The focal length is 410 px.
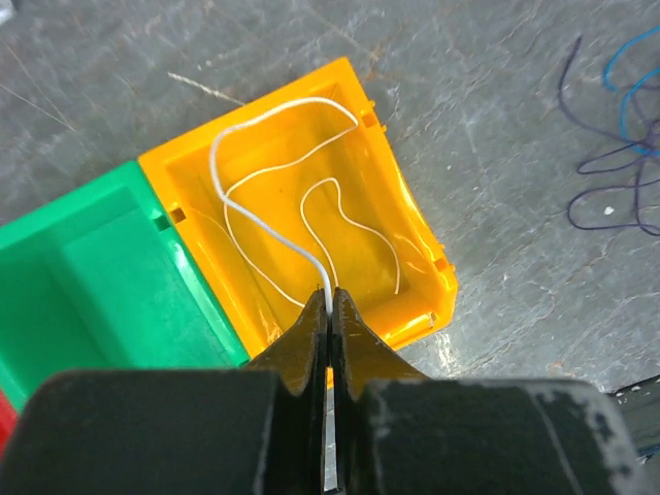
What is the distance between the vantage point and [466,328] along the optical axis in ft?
1.034

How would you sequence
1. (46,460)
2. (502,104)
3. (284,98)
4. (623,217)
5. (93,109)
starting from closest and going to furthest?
(46,460) < (284,98) < (93,109) < (502,104) < (623,217)

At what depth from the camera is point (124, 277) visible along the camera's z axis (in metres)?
0.280

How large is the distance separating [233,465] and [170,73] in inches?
11.63

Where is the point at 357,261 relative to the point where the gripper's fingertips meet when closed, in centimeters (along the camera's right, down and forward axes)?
(1.8, -1.0, 14.6)

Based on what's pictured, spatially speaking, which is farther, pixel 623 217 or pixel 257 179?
pixel 623 217

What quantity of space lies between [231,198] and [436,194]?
0.149m

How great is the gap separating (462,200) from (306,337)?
23.5cm

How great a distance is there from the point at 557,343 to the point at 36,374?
1.181ft

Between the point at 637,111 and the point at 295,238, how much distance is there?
0.921 ft

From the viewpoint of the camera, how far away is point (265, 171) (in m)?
0.281

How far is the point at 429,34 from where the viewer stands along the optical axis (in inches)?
11.25

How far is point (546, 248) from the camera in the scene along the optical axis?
0.314 meters

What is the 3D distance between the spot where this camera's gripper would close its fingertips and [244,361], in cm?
9.5

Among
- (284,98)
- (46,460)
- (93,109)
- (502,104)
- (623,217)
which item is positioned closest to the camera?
(46,460)

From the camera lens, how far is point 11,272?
0.780ft

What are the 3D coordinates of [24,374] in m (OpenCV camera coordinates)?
(-0.167, 0.067, 0.214)

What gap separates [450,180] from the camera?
30.0 cm

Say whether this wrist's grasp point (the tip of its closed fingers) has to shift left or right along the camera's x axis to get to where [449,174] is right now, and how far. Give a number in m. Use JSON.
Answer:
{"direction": "right", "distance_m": 0.086}

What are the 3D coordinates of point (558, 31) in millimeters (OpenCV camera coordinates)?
(164, -160, 295)

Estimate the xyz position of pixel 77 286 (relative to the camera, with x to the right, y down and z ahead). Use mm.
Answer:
(-179, 26, 277)

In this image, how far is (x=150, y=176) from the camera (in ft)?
0.658

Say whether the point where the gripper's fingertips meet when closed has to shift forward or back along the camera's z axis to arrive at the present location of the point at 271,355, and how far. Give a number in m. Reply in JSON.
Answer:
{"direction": "back", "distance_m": 0.061}

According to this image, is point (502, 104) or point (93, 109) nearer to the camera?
point (93, 109)

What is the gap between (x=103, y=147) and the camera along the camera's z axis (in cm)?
27.2

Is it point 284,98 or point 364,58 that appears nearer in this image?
point 284,98

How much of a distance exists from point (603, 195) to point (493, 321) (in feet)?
0.431
